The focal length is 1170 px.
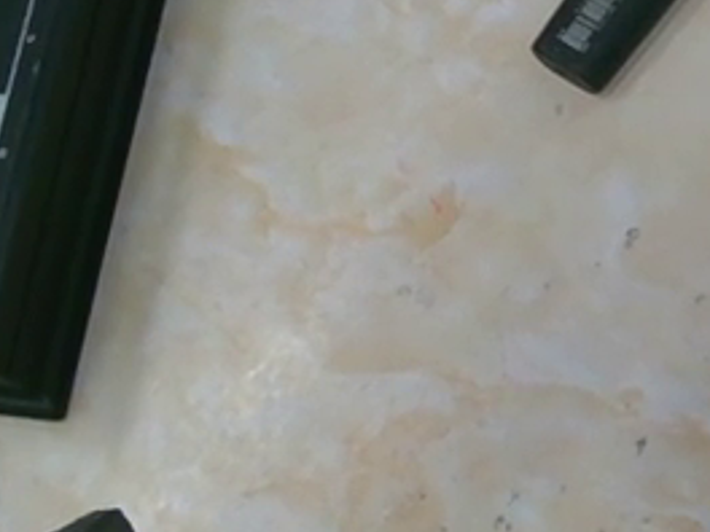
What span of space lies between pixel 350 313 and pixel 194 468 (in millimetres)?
63

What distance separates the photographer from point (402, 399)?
0.317 meters

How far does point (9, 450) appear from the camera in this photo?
1.187ft

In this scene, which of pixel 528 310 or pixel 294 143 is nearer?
pixel 528 310

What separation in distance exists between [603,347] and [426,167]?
0.251ft

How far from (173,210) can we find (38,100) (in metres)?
0.048

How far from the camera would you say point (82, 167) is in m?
0.362

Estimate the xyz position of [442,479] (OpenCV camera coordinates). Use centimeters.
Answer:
(2.3, 5.7, 30.5)

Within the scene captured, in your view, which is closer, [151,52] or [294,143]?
[294,143]

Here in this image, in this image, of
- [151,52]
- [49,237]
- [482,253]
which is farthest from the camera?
[151,52]

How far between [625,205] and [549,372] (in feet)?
0.163

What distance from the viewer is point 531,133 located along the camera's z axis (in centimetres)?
32.9

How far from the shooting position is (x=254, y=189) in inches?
14.10

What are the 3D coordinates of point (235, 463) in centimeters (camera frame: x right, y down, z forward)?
(-3.3, 5.6, 33.1)

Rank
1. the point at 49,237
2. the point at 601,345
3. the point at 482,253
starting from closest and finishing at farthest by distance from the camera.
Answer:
the point at 601,345, the point at 482,253, the point at 49,237

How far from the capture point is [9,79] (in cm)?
35.7

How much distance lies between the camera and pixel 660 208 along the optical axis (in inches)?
12.06

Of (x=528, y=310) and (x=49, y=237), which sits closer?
(x=528, y=310)

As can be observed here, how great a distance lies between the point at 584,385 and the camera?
298mm

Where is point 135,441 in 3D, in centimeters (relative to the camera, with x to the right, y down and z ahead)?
(-6.2, 5.2, 34.6)

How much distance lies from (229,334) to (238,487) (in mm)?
45

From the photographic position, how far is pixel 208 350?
346mm

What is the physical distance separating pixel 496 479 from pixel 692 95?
11.7cm
